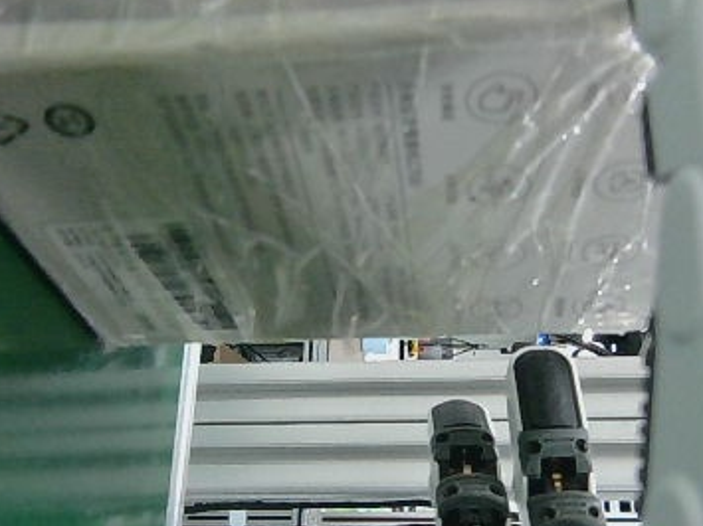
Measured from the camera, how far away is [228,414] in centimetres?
39.9

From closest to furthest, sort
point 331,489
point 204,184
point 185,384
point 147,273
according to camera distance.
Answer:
point 204,184, point 147,273, point 185,384, point 331,489

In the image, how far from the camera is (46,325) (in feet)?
0.666

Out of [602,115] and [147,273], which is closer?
[602,115]

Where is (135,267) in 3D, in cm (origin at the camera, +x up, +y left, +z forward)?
(-0.1, 4.4, 18.9)

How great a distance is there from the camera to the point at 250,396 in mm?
402

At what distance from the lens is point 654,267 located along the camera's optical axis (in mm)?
174

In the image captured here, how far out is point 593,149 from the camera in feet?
0.471

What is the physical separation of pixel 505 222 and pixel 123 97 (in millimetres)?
67

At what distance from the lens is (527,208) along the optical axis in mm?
159

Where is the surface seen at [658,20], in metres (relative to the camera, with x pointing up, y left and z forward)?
(0.021, -0.027, 0.083)

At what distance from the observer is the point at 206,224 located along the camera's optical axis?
0.569 ft

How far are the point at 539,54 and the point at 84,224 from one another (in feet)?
0.307

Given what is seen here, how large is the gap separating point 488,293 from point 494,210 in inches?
1.32

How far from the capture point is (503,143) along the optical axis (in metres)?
0.145

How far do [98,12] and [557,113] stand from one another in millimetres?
71

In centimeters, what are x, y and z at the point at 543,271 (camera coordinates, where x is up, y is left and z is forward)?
(-0.2, -3.7, 17.9)

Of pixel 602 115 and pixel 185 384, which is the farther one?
pixel 185 384

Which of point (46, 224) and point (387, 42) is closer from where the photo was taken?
point (387, 42)

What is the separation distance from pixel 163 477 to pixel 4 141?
0.492 ft

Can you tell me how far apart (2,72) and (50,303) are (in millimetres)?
73

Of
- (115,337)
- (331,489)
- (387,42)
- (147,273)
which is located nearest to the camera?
(387,42)

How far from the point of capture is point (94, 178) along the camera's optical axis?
165mm
